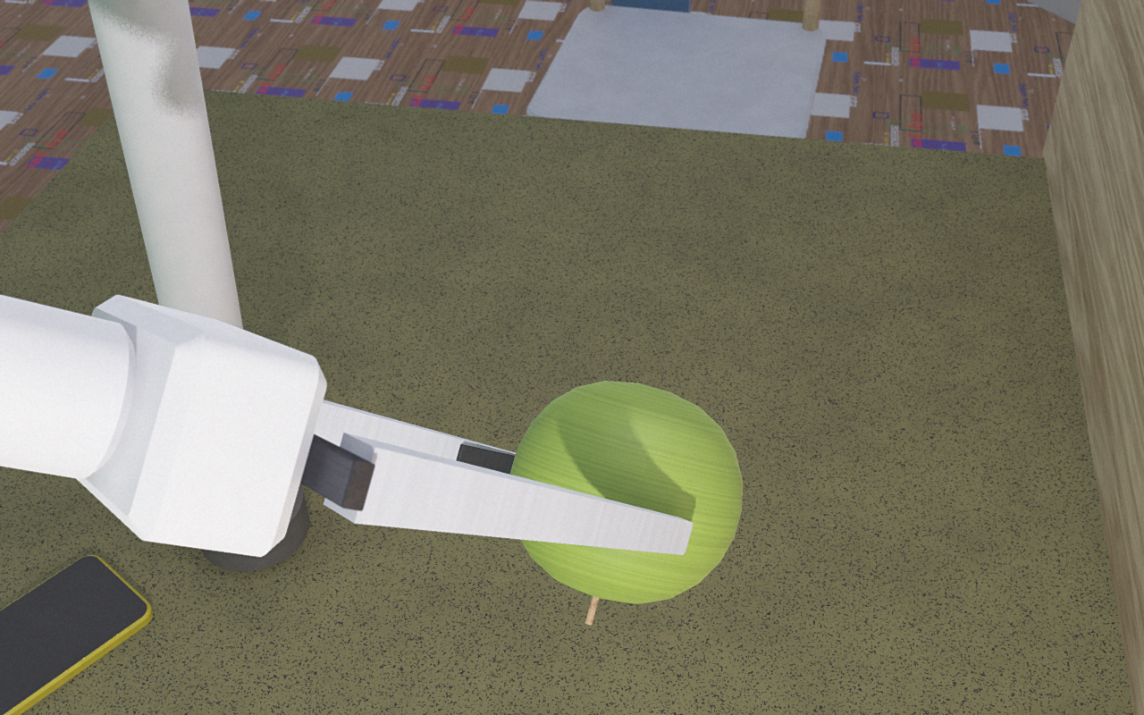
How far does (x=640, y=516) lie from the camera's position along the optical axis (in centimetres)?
36.2

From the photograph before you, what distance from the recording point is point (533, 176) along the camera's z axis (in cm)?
118.1

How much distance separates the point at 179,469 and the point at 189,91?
1.152 ft

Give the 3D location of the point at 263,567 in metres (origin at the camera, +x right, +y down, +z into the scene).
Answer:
(-0.201, 0.137, 0.823)

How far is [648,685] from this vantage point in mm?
754

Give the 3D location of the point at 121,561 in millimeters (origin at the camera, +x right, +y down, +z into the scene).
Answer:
(-298, 135, 835)

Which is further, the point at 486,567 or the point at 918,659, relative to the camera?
the point at 486,567

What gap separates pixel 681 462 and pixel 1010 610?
485mm

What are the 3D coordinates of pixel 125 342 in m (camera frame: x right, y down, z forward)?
(-0.109, -0.004, 0.310)

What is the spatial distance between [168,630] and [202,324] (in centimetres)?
53.4

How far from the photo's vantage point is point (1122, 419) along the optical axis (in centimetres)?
82.3

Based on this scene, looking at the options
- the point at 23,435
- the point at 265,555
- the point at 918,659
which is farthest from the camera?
the point at 265,555

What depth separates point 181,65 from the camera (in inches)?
22.92

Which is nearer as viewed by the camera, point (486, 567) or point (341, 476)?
point (341, 476)

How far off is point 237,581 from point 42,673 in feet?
0.413

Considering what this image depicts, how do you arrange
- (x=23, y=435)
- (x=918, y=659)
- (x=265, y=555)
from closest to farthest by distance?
(x=23, y=435)
(x=918, y=659)
(x=265, y=555)

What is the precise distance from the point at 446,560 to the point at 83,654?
228 millimetres

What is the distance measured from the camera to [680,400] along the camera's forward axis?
0.409 metres

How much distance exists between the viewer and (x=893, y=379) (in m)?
0.956

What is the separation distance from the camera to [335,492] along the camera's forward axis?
0.297 metres

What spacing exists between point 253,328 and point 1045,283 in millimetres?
648

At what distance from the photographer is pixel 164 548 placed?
2.767 feet

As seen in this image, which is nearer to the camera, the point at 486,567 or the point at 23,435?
the point at 23,435
